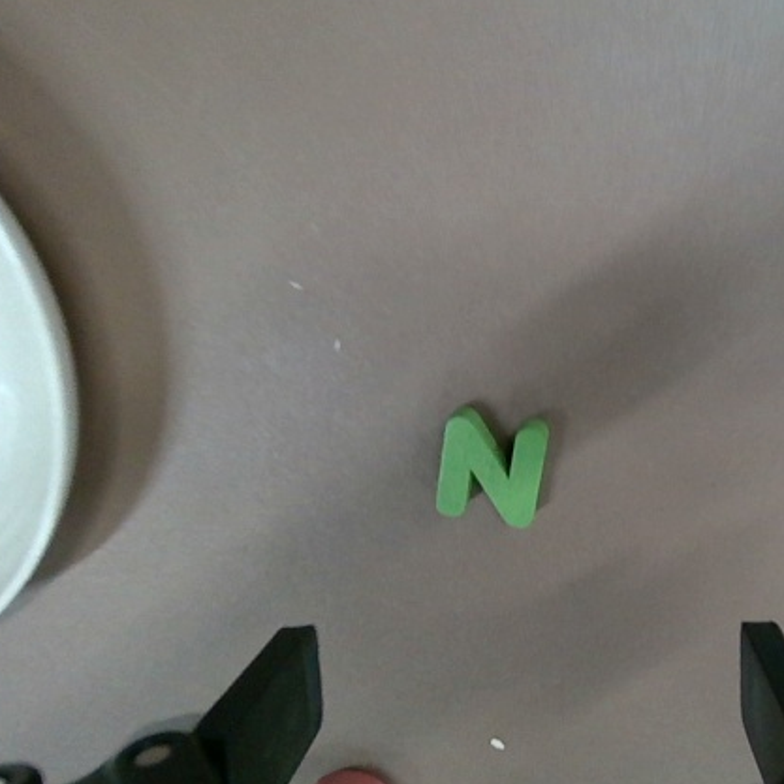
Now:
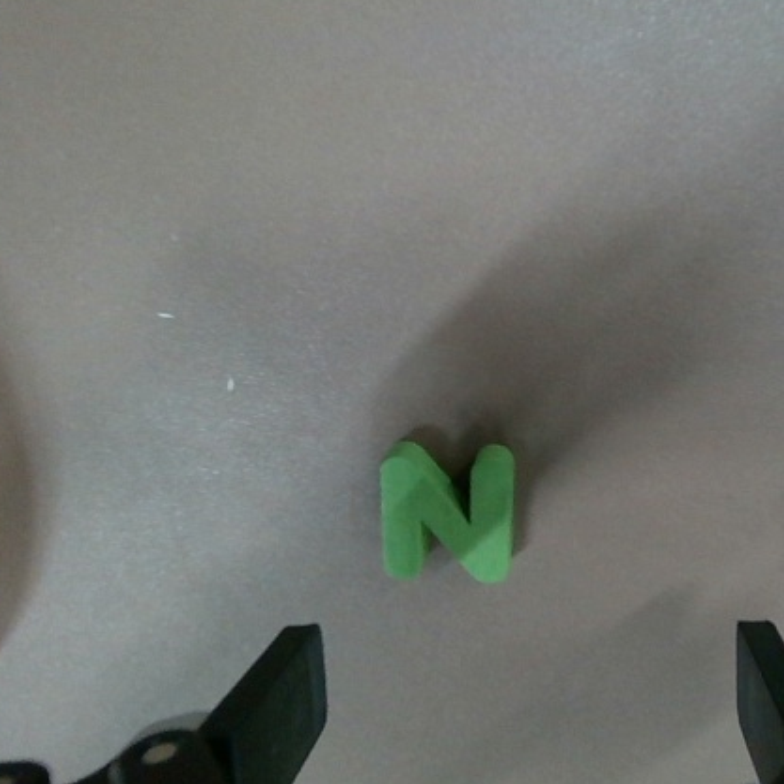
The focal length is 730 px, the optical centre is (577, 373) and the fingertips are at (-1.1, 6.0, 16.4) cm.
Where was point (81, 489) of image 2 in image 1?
[203, 414]
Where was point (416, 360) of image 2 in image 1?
[483, 344]
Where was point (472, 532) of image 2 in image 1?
[509, 486]
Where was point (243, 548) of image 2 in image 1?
[323, 477]
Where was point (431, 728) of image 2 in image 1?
[449, 645]
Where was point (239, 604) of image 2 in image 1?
[312, 522]
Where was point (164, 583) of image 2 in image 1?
[254, 498]
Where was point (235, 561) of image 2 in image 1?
[315, 487]
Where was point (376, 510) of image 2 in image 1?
[436, 459]
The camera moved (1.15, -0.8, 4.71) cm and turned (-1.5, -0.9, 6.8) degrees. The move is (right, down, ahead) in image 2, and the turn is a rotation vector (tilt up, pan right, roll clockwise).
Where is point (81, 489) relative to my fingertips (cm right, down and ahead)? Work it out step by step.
In image 1: (203, 414)
Lens distortion: small
Without the rotation = (203, 414) rotated by (1.5, 0.9, -6.8) degrees = (224, 438)
Shift in x = 224 − 81 = 143 px
Pixels from centre = 224 − 577 = -353 px
Depth = (focal length × move right − pixels from centre × move ahead) / shift = (730 × 1.15 − (-353) × 4.71) / 143 = (839.5 − (-1662.63)) / 143 = 2502.13 / 143 = 17.5 cm
Right of the camera = (x − centre x) × depth / focal length = (81 − 577) × 17.5 / 730 = -11.9 cm
Down from the camera = (y − centre y) × depth / focal length = (489 − 373) × 17.5 / 730 = 2.8 cm
From the fingertips = (right, down, depth) − fingertips = (-11.9, 2.8, 17.5) − (-1.1, 6.0, 16.4) = (-10.8, -3.2, 1.1) cm
Would closing now pinch that exact spot? no
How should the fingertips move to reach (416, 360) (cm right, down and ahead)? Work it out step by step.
In image 1: (483, 344)
Lens distortion: small
Without the rotation = (483, 344) rotated by (1.5, 0.9, -6.8) degrees = (491, 336)
Shift in x = 491 − 416 = 75 px
Pixels from centre = 491 − 577 = -86 px
Depth = (focal length × move right − pixels from centre × move ahead) / shift = (730 × 1.15 − (-86) × 4.71) / 75 = (839.5 − (-405.06)) / 75 = 1244.56 / 75 = 16.6 cm
Right of the camera = (x − centre x) × depth / focal length = (416 − 577) × 16.6 / 730 = -3.7 cm
Down from the camera = (y − centre y) × depth / focal length = (360 − 373) × 16.6 / 730 = -0.3 cm
From the fingertips = (right, down, depth) − fingertips = (-3.7, -0.3, 16.6) − (-1.1, 6.0, 16.4) = (-2.6, -6.3, 0.2) cm
Would closing now pinch that exact spot? no
